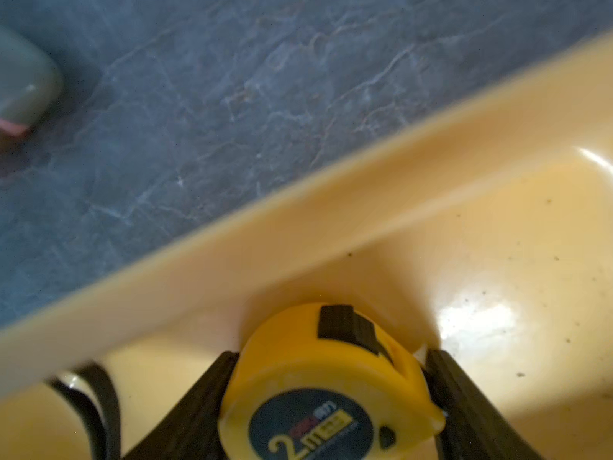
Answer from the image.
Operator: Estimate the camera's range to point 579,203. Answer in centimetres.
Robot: 7.3cm
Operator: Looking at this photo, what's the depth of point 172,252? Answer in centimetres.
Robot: 9.5cm
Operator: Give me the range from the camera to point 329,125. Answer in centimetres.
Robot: 7.7cm
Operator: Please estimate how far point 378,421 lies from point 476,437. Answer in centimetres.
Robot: 2.4cm
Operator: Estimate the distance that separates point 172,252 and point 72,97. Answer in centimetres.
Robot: 5.3cm
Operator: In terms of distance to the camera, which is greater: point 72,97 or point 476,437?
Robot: Point 72,97
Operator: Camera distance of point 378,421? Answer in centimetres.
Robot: 7.0cm
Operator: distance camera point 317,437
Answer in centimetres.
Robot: 7.3cm
